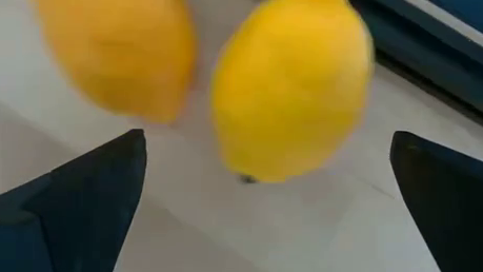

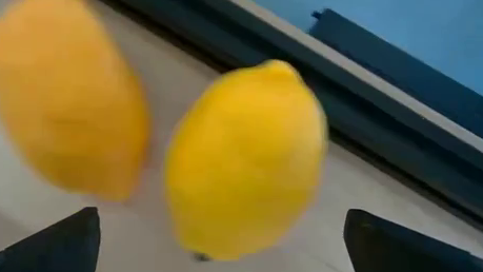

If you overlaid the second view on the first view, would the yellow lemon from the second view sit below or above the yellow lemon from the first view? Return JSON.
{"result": "below"}
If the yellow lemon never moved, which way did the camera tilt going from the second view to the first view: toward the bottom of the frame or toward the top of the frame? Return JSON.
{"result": "toward the bottom of the frame"}
